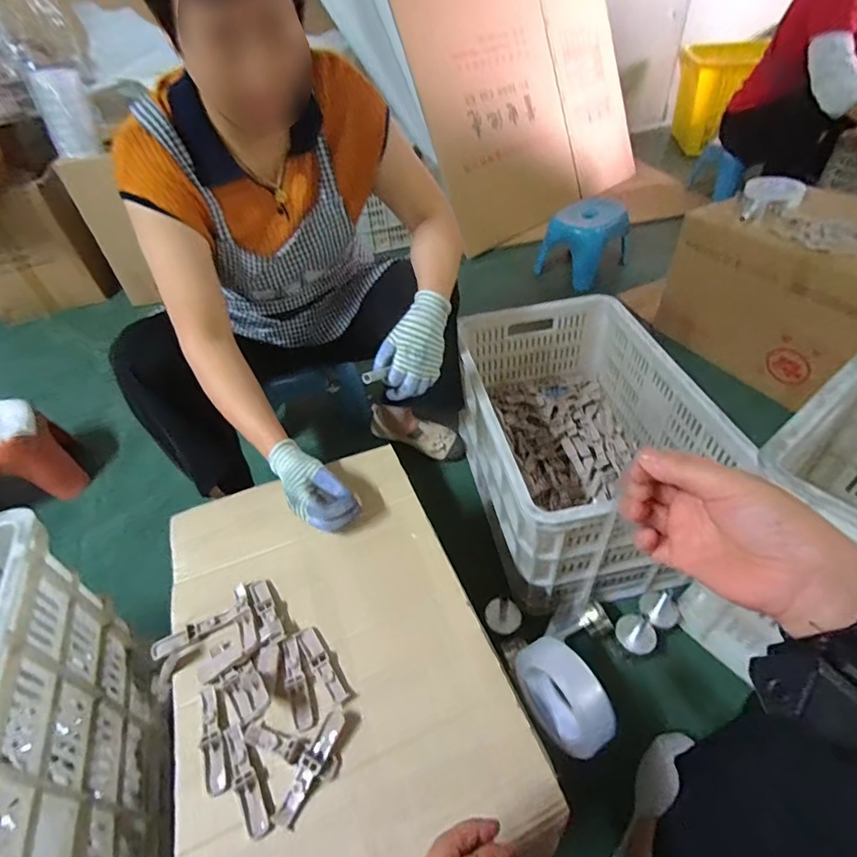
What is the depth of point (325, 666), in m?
0.531
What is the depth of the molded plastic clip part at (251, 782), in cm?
46.2
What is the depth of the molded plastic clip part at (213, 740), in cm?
48.8
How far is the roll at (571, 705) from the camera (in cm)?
50.5
